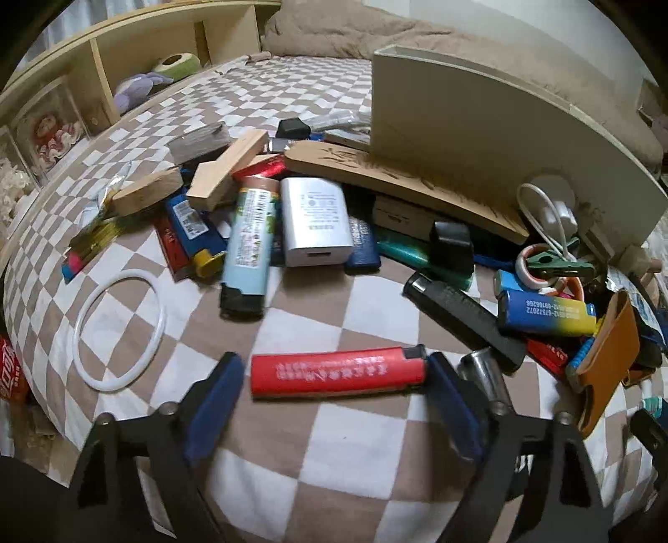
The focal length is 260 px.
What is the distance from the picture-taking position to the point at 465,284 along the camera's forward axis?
0.138 metres

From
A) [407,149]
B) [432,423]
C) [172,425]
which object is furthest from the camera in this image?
[407,149]

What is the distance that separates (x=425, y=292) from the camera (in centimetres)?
13.0

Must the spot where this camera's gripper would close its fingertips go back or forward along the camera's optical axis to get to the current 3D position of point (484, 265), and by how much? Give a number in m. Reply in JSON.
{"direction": "forward", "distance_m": 0.020}

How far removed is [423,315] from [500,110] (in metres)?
0.134

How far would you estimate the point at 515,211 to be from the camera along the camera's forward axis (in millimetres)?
148

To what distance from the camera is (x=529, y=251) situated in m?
0.131

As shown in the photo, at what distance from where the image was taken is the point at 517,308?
0.106 m

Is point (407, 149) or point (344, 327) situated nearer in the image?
point (344, 327)

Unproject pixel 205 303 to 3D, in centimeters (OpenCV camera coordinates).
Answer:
(-6.8, 0.9, 12.8)

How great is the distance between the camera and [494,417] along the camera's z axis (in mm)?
63

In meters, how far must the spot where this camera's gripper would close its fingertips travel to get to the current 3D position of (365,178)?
0.096

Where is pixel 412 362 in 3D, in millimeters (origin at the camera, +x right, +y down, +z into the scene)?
(35, 33, 104)

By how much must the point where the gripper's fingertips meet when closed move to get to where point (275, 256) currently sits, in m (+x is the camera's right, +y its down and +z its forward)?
(-0.032, -0.052, 0.014)

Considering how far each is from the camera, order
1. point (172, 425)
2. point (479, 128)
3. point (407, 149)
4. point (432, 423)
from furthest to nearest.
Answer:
point (407, 149), point (479, 128), point (432, 423), point (172, 425)

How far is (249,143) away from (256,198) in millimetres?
71

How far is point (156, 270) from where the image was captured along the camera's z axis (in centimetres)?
13.9

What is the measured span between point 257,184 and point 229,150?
0.058 meters

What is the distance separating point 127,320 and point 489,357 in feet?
0.648

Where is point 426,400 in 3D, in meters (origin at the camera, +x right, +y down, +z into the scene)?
(0.043, 0.052, 0.103)

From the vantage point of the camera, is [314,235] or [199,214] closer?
[314,235]

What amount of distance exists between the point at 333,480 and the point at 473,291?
12.8 centimetres

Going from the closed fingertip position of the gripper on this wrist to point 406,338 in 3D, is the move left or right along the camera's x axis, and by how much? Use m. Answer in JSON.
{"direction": "right", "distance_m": 0.038}

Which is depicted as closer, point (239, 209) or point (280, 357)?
point (280, 357)

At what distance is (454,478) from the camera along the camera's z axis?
0.262 ft

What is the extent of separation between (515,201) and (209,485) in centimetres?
25.0

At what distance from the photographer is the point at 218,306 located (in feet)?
0.418
